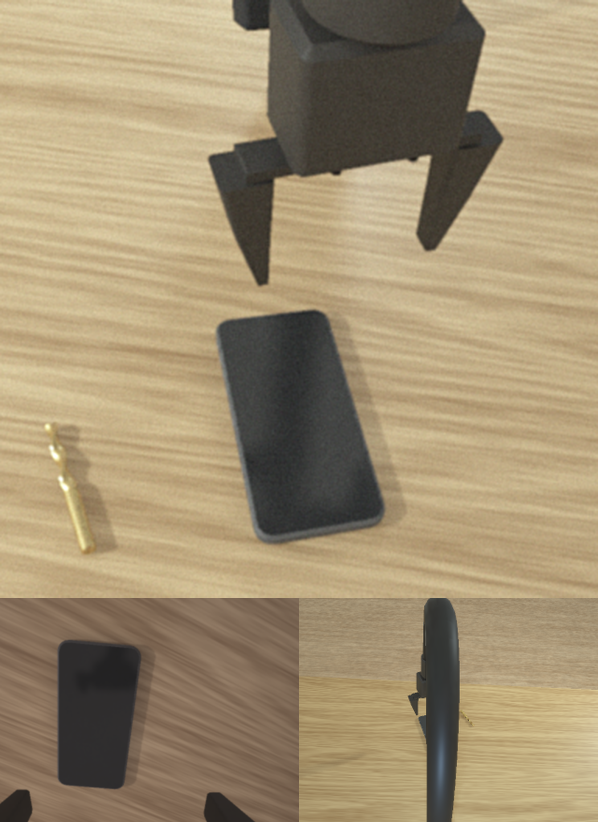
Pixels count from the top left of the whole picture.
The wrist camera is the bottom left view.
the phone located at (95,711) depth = 8 in.
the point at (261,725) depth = 10 in.
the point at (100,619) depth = 7 in.
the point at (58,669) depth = 7 in.
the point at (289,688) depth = 9 in.
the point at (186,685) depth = 9 in.
